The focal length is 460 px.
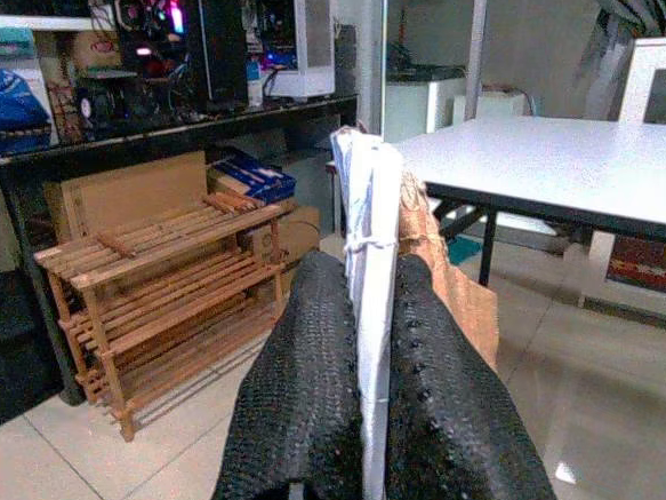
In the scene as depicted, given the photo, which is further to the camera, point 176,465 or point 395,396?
point 176,465

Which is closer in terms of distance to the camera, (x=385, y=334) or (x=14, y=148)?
(x=385, y=334)

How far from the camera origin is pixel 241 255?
146.2 cm

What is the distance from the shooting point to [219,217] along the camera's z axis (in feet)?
4.146

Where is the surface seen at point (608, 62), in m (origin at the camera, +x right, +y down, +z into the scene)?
(0.940, -0.641, 1.577)

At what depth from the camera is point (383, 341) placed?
0.071 m

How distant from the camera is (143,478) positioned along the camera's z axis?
102.6 cm

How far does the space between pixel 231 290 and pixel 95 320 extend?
0.364 m

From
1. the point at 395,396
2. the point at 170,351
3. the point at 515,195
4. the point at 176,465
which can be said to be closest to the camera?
the point at 395,396

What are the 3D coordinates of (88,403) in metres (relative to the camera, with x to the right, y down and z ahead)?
(-0.656, 0.410, 1.236)

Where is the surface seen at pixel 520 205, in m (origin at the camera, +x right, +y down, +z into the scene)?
(0.250, -0.060, 0.620)

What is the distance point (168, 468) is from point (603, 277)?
141.1cm

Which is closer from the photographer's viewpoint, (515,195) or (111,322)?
(515,195)

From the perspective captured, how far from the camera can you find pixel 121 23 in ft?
4.794

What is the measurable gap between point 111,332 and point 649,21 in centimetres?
180.4

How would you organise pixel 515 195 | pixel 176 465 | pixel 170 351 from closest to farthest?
1. pixel 515 195
2. pixel 176 465
3. pixel 170 351

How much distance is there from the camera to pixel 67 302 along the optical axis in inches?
44.39

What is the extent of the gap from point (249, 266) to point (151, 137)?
1.518 ft

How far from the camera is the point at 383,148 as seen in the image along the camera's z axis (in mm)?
92

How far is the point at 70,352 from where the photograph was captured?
1.171 metres

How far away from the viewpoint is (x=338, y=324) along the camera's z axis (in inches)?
2.74

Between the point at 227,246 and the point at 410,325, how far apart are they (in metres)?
1.451
